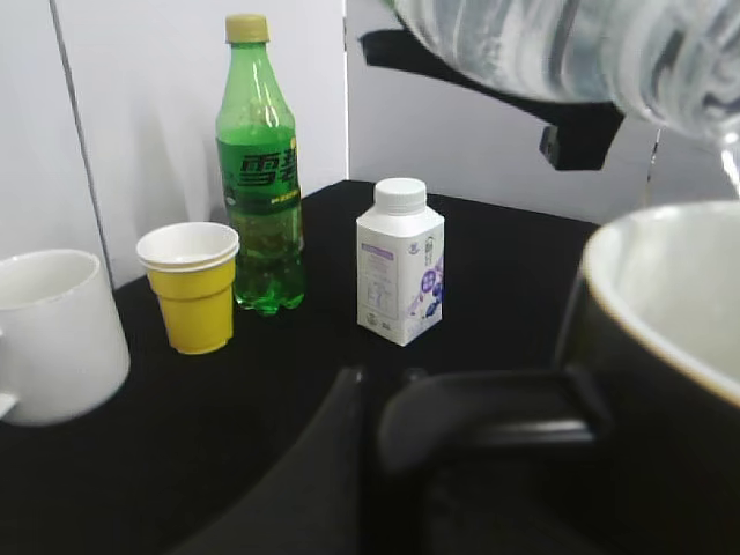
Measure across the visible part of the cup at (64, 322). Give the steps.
Real size ≈ 11.6 cm
Opposite edges: (64, 250), (64, 420)
Size in pixels = 420 − 250 = 170 px
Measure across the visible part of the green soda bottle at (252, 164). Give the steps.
Real size ≈ 5.9 cm
Opposite edges: (221, 167), (296, 161)
Size in pixels = √((296 − 221)² + (167 − 161)²) = 75 px
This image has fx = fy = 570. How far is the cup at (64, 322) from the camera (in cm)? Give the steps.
Depth = focal length × real size / size in pixels = 570 × 11.6 / 170 = 38.9 cm
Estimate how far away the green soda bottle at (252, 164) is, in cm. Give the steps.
Depth = focal length × real size / size in pixels = 570 × 5.9 / 75 = 44.8 cm
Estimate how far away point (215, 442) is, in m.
0.353
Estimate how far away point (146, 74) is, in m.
0.519
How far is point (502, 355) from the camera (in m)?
0.438
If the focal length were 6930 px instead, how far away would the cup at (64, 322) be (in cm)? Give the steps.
Depth = focal length × real size / size in pixels = 6930 × 11.6 / 170 = 472.9 cm
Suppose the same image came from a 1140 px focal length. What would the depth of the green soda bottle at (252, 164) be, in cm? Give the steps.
Depth = focal length × real size / size in pixels = 1140 × 5.9 / 75 = 89.7 cm
